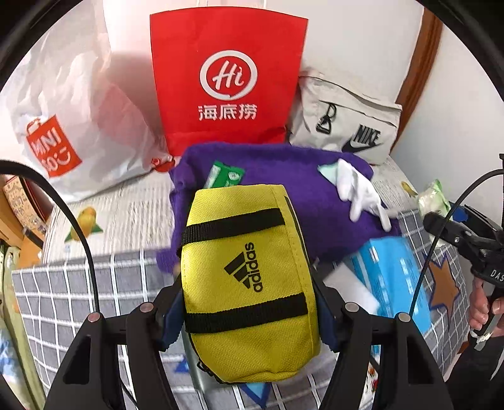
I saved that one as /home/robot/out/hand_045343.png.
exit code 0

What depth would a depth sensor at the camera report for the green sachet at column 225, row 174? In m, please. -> 0.311
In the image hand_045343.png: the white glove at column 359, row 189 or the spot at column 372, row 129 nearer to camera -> white glove at column 359, row 189
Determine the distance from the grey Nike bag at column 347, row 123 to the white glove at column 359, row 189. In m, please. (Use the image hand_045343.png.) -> 0.152
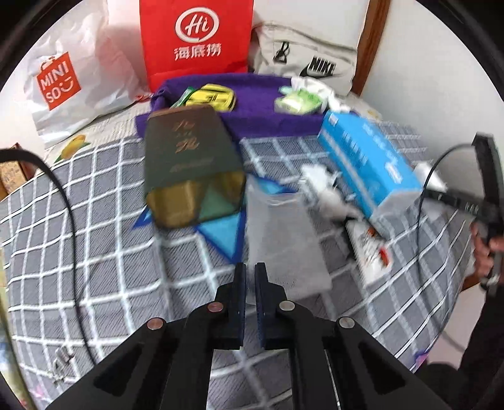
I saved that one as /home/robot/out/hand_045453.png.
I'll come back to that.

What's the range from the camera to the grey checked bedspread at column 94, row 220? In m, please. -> 0.161
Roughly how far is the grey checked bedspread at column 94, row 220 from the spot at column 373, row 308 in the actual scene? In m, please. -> 0.302
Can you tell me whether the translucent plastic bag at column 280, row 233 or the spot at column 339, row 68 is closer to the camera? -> translucent plastic bag at column 280, row 233
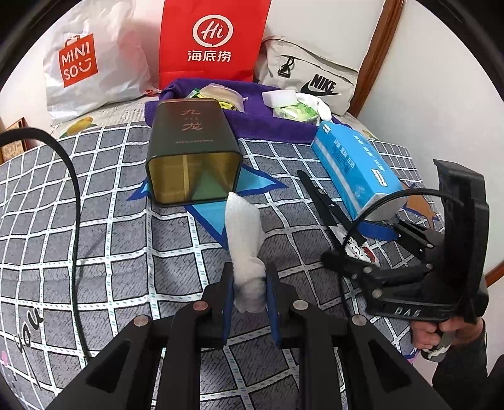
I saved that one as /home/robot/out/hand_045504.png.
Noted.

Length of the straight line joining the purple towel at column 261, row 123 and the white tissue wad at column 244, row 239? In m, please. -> 0.196
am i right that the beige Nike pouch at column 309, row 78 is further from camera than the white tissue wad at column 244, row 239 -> yes
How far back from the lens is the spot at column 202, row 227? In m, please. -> 0.170
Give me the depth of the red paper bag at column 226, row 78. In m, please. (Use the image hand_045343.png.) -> 0.233
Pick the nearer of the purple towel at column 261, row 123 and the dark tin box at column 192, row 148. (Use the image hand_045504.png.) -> dark tin box
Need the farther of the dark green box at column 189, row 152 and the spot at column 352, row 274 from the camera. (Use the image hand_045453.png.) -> spot at column 352, row 274
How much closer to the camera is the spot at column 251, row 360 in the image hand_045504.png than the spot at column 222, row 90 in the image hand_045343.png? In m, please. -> 0.138
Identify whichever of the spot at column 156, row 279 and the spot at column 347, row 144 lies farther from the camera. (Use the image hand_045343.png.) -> spot at column 347, row 144
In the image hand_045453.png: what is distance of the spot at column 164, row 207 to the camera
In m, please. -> 0.142
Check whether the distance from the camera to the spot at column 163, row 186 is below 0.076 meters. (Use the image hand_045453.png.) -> no
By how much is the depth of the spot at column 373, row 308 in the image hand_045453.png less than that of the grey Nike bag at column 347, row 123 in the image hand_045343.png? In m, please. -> 0.174
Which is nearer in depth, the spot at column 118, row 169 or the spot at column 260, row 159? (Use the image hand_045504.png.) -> spot at column 118, row 169
